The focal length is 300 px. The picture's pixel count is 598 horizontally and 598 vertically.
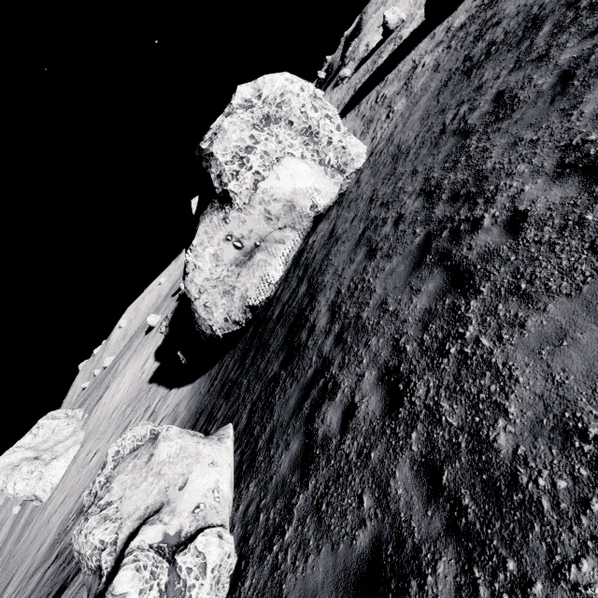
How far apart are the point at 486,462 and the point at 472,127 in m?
8.76

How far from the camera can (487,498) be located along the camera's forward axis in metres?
2.75

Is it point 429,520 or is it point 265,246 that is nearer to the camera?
point 429,520

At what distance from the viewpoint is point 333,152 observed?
15.4 meters

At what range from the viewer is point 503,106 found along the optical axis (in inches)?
294

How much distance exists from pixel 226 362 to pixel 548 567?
17719 millimetres

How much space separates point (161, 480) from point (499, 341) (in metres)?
7.21

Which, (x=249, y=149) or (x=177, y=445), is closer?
(x=177, y=445)

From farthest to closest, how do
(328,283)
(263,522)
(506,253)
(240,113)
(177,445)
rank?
(240,113) → (328,283) → (177,445) → (263,522) → (506,253)

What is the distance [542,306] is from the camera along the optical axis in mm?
3453

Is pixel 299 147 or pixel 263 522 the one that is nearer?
pixel 263 522

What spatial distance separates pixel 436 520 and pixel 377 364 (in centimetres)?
262

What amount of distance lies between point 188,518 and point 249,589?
1.63 m

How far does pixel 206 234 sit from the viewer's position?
51.4ft

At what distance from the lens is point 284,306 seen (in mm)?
13844

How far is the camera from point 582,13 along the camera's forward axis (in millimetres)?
7066

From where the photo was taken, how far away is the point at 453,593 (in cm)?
253

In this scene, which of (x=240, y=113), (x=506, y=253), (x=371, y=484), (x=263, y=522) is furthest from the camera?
(x=240, y=113)

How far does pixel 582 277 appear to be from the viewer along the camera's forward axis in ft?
10.8

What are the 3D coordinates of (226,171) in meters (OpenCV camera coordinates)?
(-3.45, -6.08, 14.24)

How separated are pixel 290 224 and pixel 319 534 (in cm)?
1274

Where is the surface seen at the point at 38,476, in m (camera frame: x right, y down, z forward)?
(-32.69, 22.24, 37.56)

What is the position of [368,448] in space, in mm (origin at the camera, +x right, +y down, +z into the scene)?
(1014, 2185, 4355)
